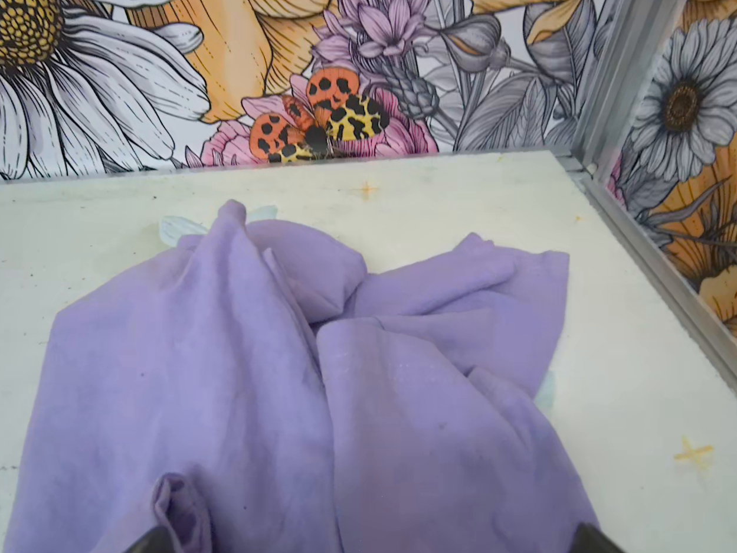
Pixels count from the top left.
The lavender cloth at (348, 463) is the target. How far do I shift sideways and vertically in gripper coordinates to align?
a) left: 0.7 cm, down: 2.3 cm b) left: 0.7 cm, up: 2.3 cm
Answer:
a)
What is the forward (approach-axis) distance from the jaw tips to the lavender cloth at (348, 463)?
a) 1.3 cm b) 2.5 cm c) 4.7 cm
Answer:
c)
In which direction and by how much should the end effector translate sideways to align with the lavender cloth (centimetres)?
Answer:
Left: 0.7 cm.
